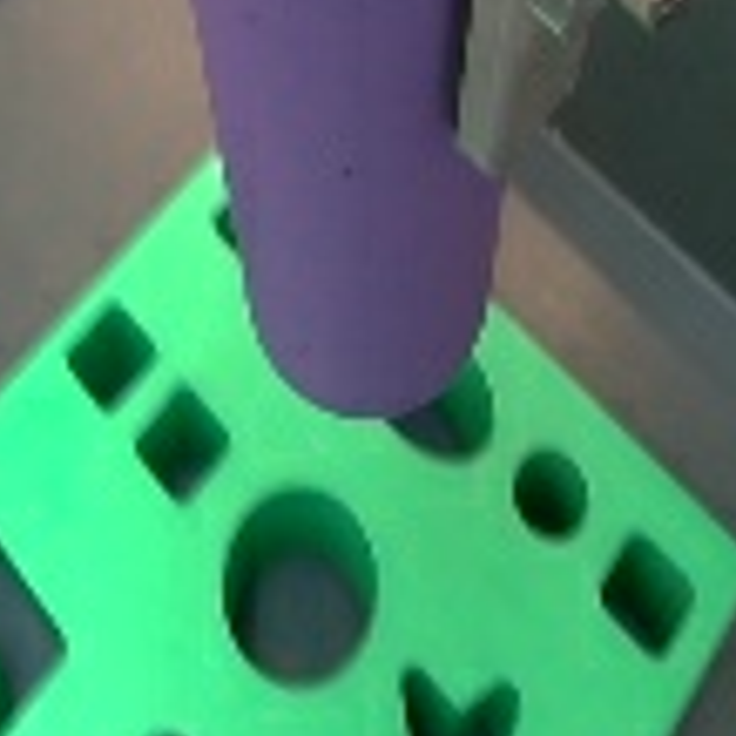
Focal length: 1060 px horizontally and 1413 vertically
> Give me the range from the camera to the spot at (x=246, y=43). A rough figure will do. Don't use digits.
one hundred twenty-eight millimetres
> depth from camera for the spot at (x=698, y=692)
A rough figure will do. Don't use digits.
four hundred seventeen millimetres
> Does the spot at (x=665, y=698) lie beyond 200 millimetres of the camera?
yes
